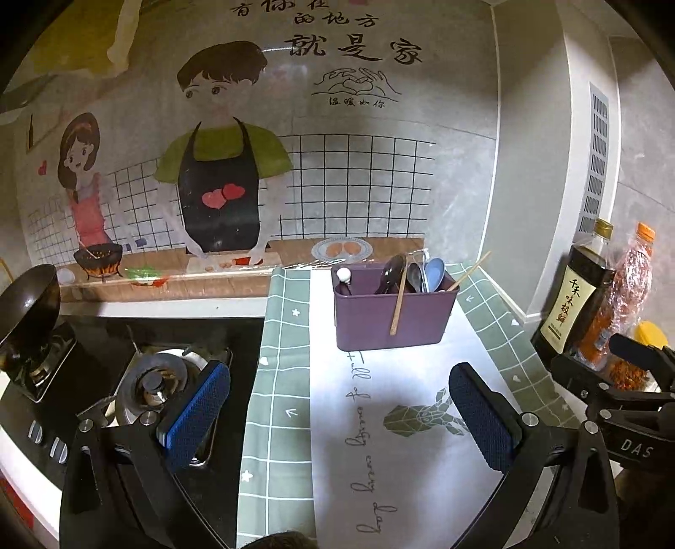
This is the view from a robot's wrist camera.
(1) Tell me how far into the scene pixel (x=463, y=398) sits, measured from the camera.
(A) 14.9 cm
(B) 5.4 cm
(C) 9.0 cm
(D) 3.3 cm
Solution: C
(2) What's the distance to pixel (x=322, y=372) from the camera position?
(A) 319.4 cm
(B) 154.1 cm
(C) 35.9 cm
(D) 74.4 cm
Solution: C
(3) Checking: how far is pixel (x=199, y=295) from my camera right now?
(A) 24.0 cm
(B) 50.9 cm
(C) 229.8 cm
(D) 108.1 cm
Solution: B
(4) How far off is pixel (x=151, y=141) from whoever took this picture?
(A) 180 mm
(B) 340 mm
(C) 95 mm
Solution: B
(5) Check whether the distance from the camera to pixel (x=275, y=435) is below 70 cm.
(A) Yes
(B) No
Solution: A
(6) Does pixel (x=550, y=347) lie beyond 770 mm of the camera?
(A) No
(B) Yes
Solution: A
